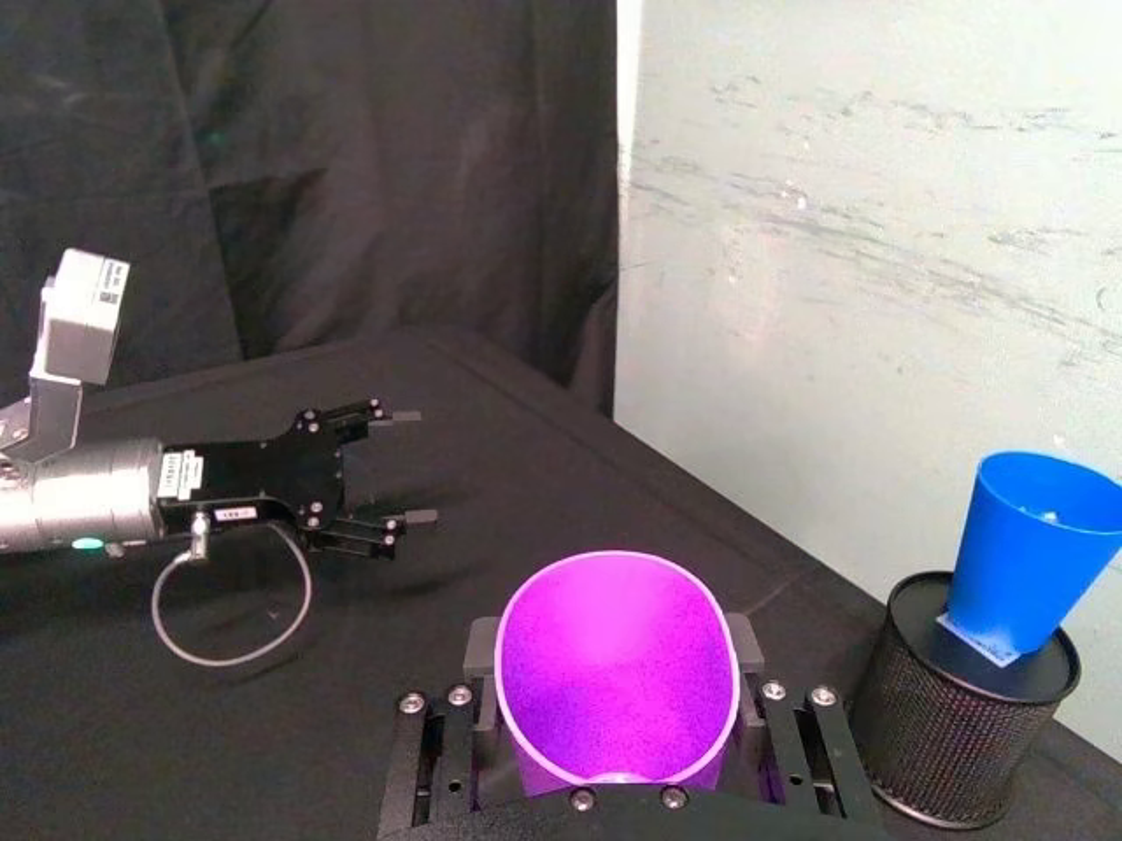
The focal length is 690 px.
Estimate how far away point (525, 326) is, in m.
0.976
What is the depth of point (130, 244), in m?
0.680
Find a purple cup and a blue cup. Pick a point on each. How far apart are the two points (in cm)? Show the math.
Purple cup: pixel (617, 673), depth ≈ 17.0 cm
Blue cup: pixel (1042, 533), depth ≈ 28.4 cm
Gap across the image ≈ 18.7 cm
Depth gap = 28.4 - 17.0 = 11.4 cm
Straight-line distance = sqrt(gap across the image^2 + depth gap^2) = sqrt(18.7^2 + 11.4^2) = 21.9 cm
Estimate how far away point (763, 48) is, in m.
0.744
